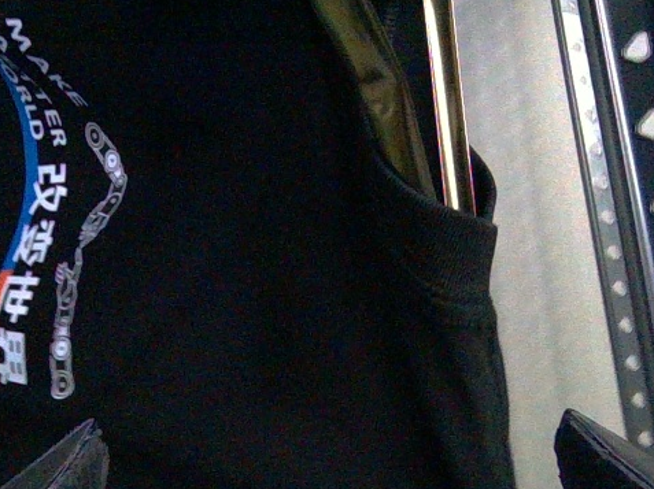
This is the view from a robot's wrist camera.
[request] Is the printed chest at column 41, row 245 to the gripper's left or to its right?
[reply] left
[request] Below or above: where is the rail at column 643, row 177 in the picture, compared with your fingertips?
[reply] above
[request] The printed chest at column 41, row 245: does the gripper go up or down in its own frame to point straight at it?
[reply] down
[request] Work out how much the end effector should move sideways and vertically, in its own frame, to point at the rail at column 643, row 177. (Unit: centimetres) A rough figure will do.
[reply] 25 cm to the right / 4 cm down
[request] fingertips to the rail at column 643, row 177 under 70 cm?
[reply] yes
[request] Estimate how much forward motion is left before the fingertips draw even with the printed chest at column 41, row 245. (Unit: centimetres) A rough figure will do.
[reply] about 21 cm
